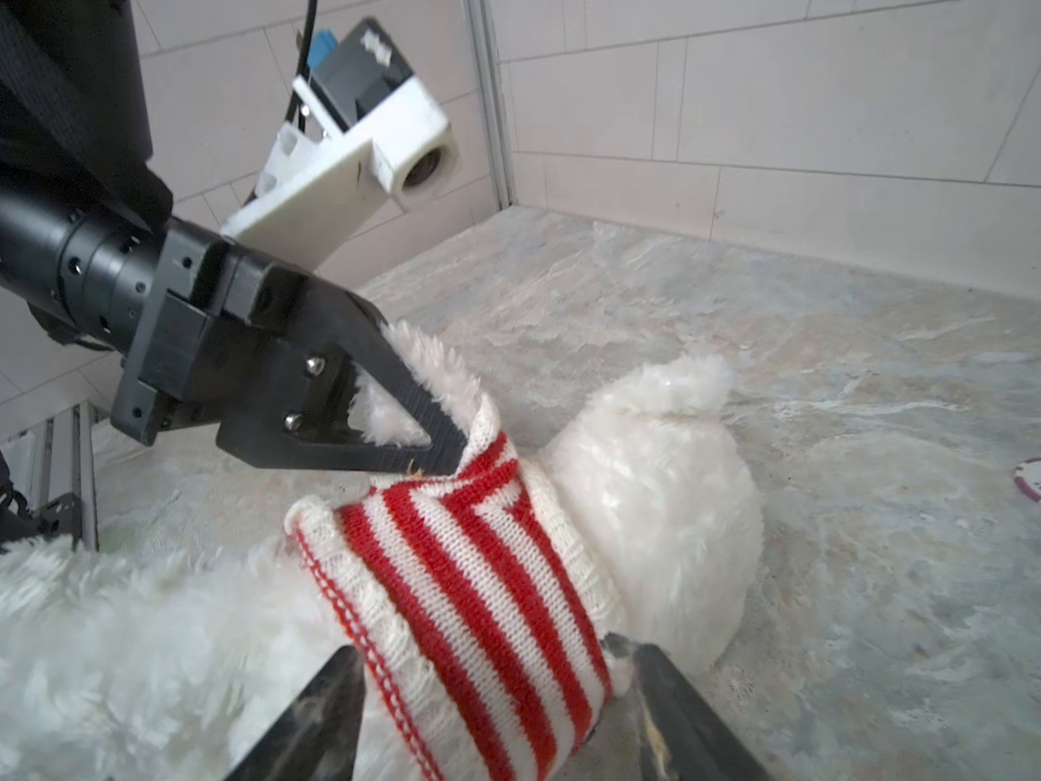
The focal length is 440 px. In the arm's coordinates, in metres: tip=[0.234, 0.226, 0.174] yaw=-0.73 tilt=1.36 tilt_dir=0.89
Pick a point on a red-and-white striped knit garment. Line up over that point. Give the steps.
Red-and-white striped knit garment: at (439, 567)
Spot straight below the gripper: (511, 742)
Offset right in the picture ≈ -0.015 m
Offset up in the picture ≈ 0.033 m
Picture right, in the arm's axes = (cos(yaw), sin(yaw)) = (cos(-0.73), sin(-0.73)) = (0.745, -0.667)
Picture up, in the arm's axes = (-sin(yaw), cos(yaw)) = (0.667, 0.745)
Move = offset right * picture right + offset up * picture up = -0.015 * (0.745, -0.667) + 0.033 * (0.667, 0.745) = (0.011, 0.035) m
New position = tip + move = (0.234, 0.226) + (0.011, 0.035) = (0.245, 0.261) m
Length of the move = sqrt(0.011^2 + 0.035^2) = 0.037 m
Lined up to begin with (within 0.02 m)? 0.037 >= 0.02, so no
